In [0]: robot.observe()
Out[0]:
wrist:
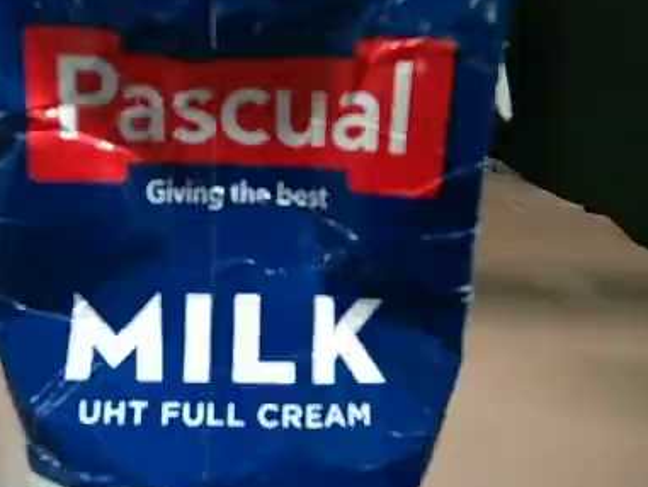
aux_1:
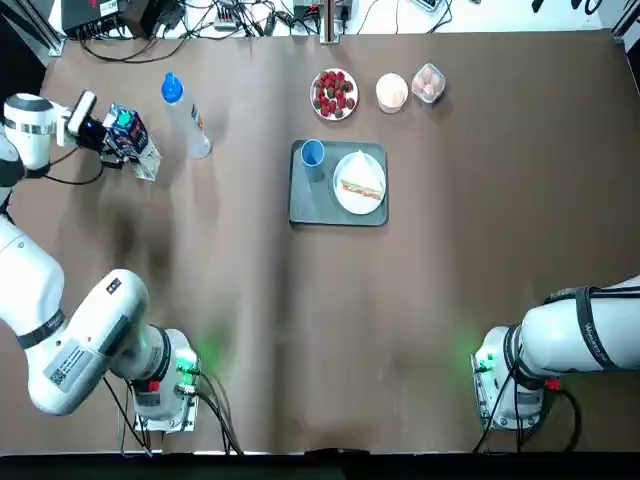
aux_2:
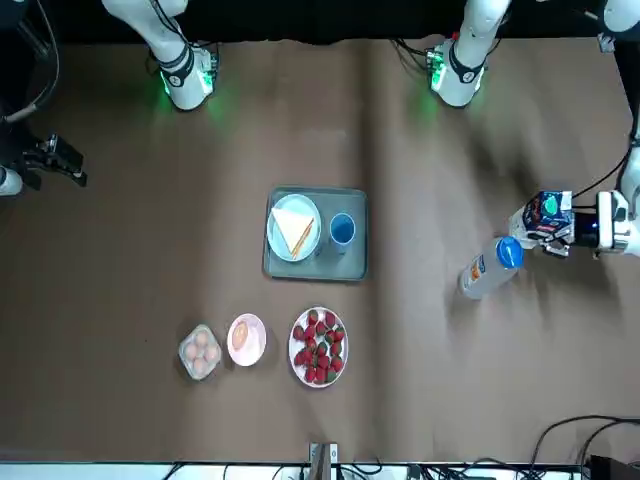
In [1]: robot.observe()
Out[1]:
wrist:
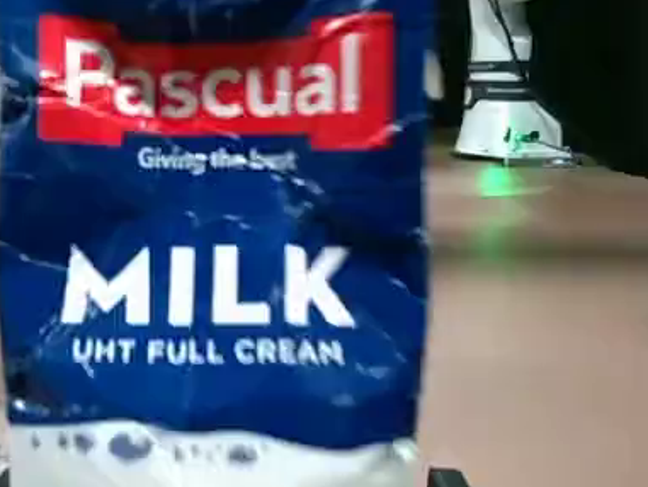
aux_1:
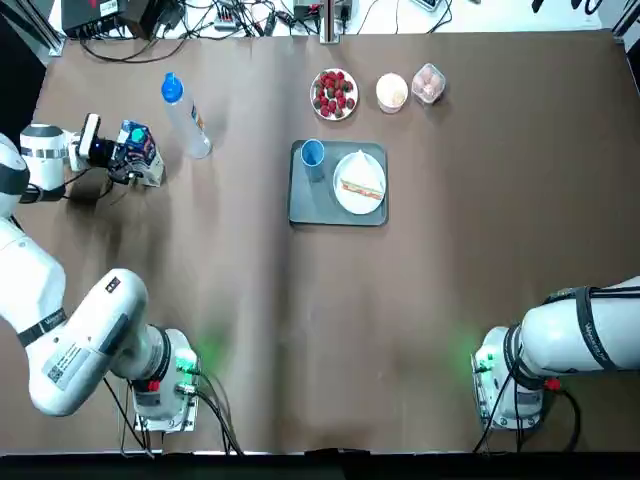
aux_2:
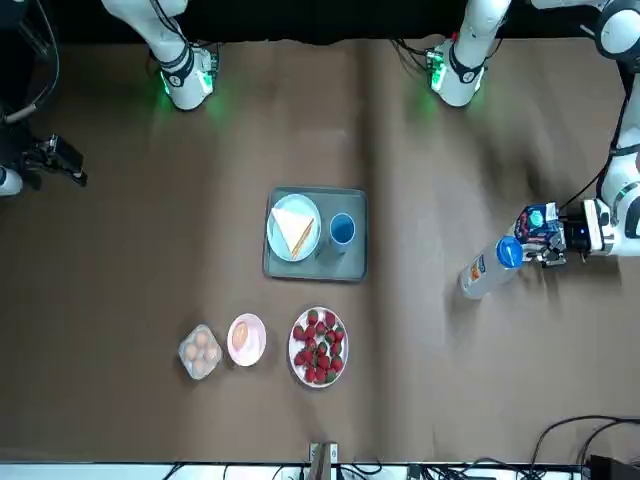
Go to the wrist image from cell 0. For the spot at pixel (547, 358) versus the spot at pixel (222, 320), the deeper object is the spot at pixel (547, 358).
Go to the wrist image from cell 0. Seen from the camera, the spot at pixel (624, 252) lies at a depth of 90.6 centimetres.
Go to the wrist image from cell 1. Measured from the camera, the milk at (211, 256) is 8.8 centimetres away.
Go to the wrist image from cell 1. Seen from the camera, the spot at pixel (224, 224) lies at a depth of 8.9 centimetres.
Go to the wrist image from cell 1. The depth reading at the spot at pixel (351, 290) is 9.1 centimetres.
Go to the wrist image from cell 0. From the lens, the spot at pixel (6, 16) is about 7.0 centimetres away.
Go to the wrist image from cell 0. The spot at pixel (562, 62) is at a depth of 116.1 centimetres.
